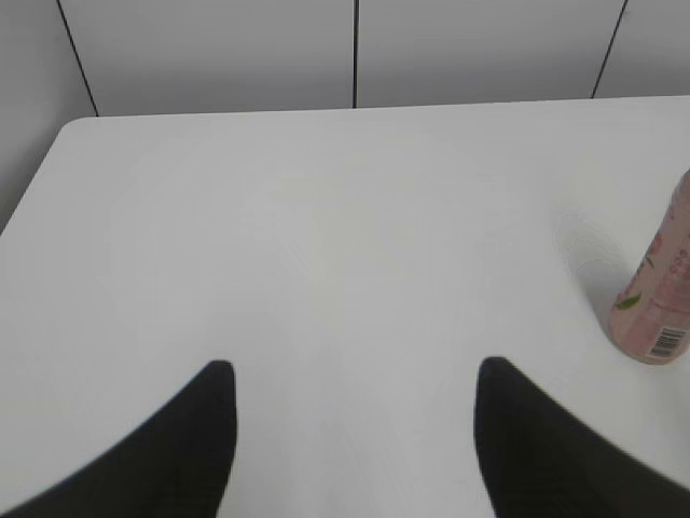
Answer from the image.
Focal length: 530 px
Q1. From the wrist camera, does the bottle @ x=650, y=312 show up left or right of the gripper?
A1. right

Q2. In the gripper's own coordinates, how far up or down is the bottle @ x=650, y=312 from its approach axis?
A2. down 11.1 cm

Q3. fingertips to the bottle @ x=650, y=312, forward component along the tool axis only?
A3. approx. 24.5 cm

